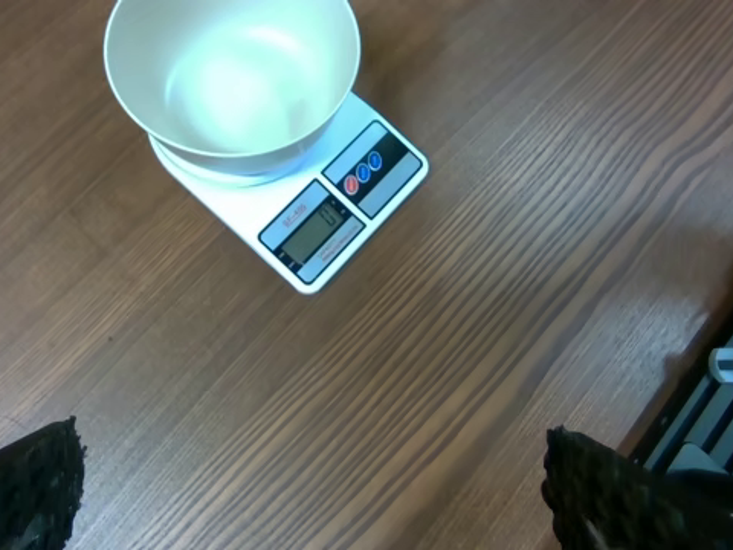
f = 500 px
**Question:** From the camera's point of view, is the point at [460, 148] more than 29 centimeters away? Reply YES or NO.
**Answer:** YES

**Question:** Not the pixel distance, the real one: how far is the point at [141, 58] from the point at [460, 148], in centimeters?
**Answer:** 26.3 centimeters

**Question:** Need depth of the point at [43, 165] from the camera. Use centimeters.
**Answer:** 38.2 centimeters

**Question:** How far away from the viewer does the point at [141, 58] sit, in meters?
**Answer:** 0.335 meters

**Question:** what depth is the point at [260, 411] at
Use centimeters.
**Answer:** 36.2 centimeters

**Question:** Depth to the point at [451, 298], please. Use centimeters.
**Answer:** 40.3 centimeters

